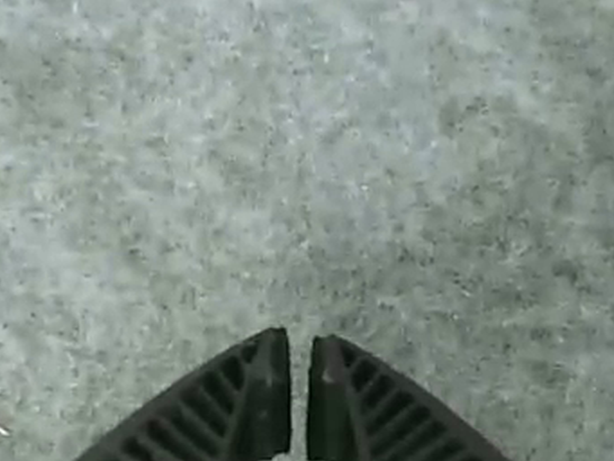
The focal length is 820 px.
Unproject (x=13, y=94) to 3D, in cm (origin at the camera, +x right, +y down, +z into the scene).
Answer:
(-5.7, -2.6, 16.0)

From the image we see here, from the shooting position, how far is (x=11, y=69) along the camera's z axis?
0.527 feet

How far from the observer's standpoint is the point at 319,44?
0.164 meters

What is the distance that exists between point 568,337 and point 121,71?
0.338ft

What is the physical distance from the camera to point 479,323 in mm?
162

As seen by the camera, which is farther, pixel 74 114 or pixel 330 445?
pixel 74 114

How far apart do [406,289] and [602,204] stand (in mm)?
44

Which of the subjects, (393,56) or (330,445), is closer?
(330,445)

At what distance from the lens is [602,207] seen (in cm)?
16.4

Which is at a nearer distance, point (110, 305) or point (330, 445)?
point (330, 445)

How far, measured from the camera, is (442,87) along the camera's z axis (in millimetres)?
164

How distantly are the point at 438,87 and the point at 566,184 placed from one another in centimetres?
3.3

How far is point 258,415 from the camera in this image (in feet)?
0.382

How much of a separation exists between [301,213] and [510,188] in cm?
4.3

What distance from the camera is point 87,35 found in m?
0.162

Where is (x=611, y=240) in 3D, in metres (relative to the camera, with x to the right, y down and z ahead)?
(0.062, 0.002, 0.164)

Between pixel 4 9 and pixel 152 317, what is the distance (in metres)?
0.066

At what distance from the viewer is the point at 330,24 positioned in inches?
6.45

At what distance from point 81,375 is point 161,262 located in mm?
26

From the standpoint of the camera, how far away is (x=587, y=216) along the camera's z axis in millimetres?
164

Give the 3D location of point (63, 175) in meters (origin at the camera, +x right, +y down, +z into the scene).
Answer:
(-0.047, -0.011, 0.160)
